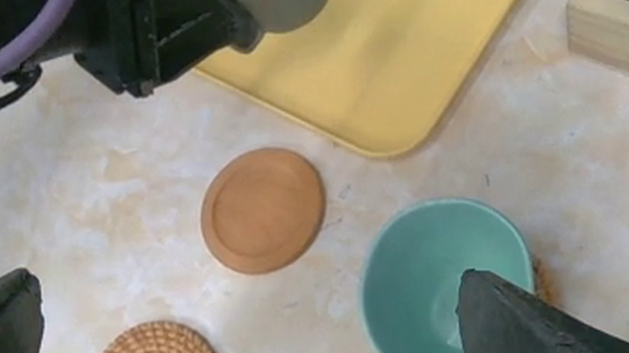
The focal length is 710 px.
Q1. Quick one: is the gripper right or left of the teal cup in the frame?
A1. left

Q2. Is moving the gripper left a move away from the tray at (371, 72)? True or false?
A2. true

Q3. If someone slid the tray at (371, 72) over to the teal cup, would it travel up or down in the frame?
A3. down

